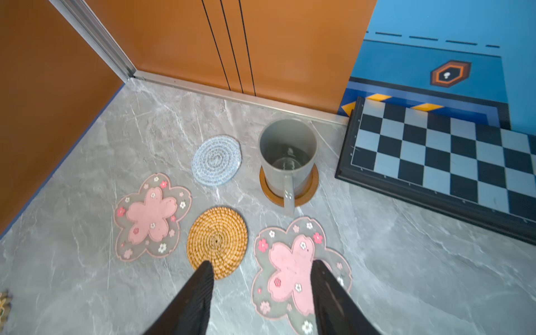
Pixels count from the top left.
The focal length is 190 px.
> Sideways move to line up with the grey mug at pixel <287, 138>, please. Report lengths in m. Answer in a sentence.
Relative to the jaws, the side-to-side position of the grey mug at pixel <287, 138> is 0.038 m to the right.
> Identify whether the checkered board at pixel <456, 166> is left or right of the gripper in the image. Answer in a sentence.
In the photo, the checkered board at pixel <456, 166> is found to the right of the gripper.
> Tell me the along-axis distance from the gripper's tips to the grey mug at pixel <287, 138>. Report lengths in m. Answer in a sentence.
In the gripper's forward direction, the gap from the tips to the grey mug at pixel <287, 138> measures 0.222 m.
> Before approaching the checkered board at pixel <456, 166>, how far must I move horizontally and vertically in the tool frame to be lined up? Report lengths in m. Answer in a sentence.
To center the checkered board at pixel <456, 166> on the tool axis, the gripper moves 0.307 m to the right and 0.049 m down.
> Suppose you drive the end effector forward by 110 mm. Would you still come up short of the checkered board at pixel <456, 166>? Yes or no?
yes
